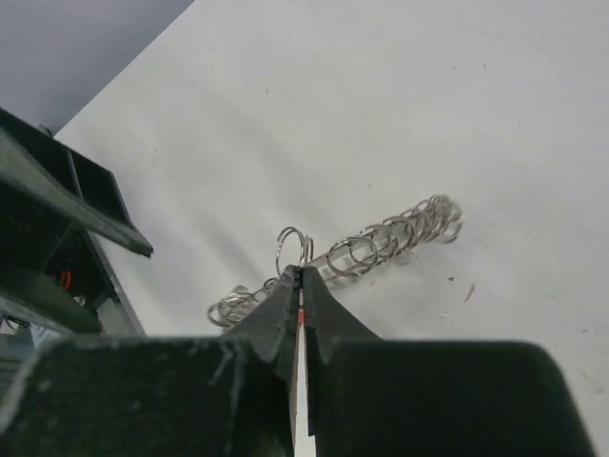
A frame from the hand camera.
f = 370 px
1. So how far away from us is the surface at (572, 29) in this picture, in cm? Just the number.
32.3
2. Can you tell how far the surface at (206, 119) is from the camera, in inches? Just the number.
18.3
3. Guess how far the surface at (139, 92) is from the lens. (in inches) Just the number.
21.7
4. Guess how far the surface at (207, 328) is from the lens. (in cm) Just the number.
34.0
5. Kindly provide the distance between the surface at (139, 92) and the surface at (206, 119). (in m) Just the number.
0.166
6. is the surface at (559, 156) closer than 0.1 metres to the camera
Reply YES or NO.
NO
